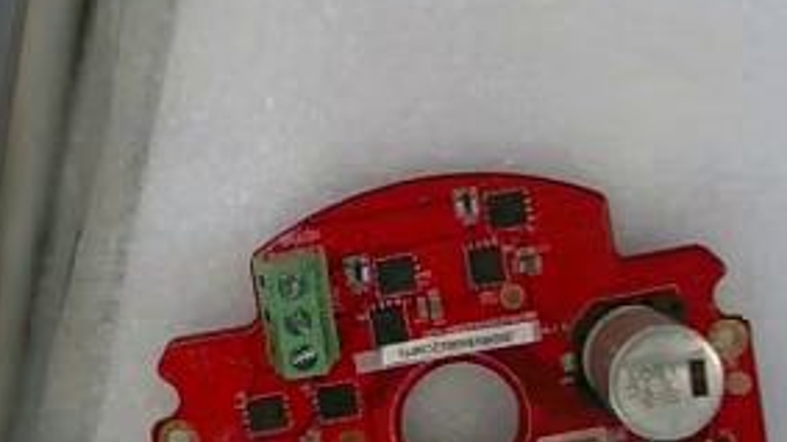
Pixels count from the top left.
How wide should I open the fingers to get around the green terminal block? No need to be exact. approximately 1 centimetre
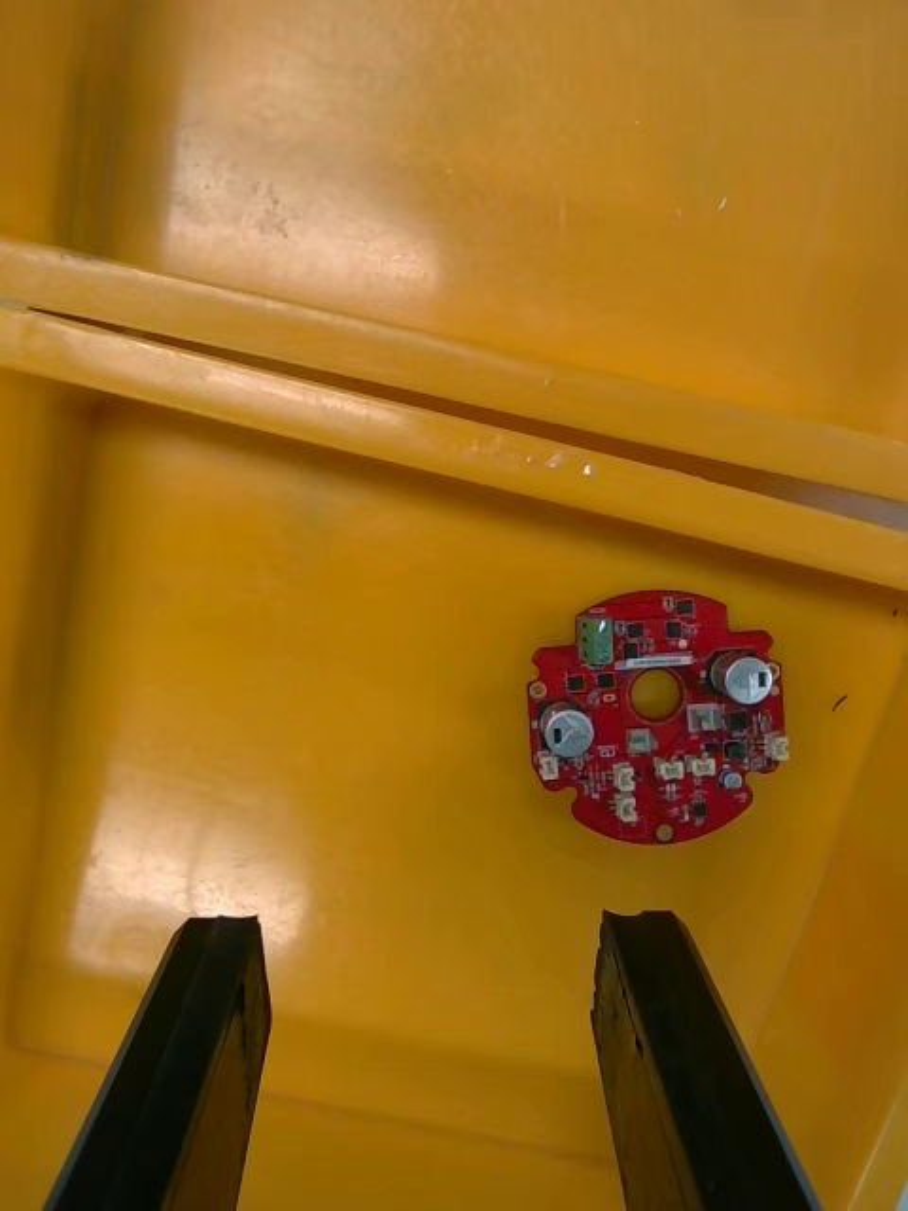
How wide should I open the fingers to get around the red circuit board? No need to be exact. approximately 9 centimetres
